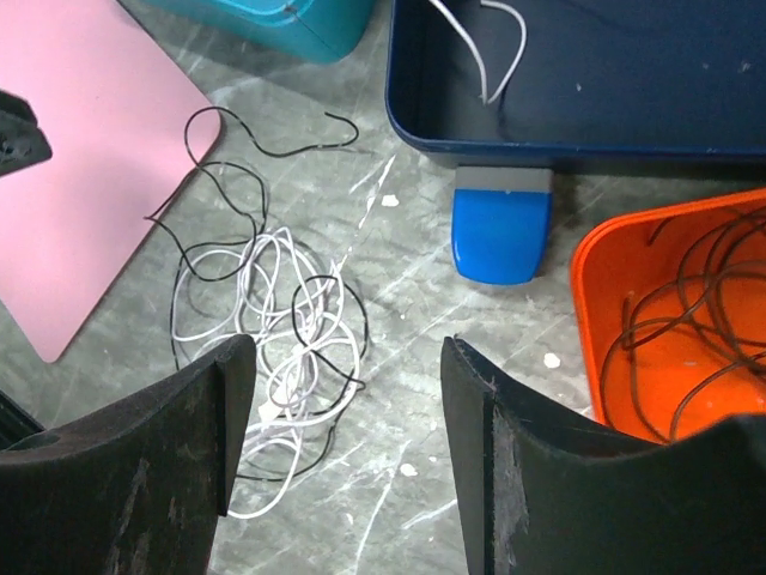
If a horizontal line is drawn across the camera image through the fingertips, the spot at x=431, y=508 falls below it.
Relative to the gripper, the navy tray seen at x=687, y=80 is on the right.
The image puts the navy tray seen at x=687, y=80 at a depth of 8.6 in.
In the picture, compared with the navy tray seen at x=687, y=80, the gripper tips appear lower.
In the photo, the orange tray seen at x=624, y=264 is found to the right of the gripper.
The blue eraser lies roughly 4.7 in from the fingertips.
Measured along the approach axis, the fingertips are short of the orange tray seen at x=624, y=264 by 2.9 in.
